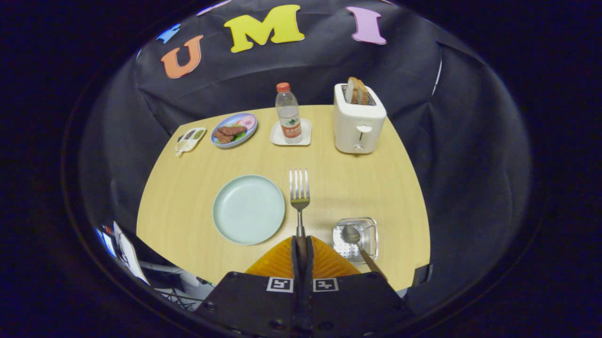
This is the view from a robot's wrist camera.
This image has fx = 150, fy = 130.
am i right that the point at (225, 131) is further from camera than the point at (356, 94)
Options: Yes | No
Yes
how far is it the point at (356, 94) to the point at (225, 131)
Options: 0.48 m | 1.70 m | 0.73 m | 1.11 m
0.48 m
what is distance of the point at (384, 233) to the camera
Options: 0.48 m | 0.30 m
0.30 m
How far does the camera sit from the point at (292, 241)?
Options: 0.24 m | 0.49 m | 0.12 m
0.12 m
Depth ordering question: the point at (254, 145) in front of the point at (317, 255) relative to the camera?
Options: Yes | No
No
Give the depth of the point at (276, 150) relative to the camera.
Options: 1.02 m | 0.33 m | 0.48 m | 0.70 m
0.48 m
